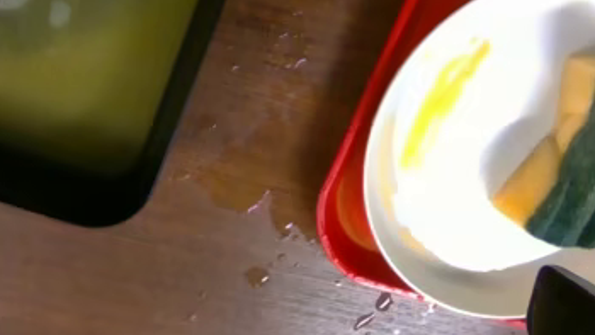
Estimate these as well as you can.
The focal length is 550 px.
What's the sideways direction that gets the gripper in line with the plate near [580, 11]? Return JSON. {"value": "right"}
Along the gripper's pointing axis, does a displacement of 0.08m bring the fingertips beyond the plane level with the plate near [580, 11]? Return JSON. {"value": false}
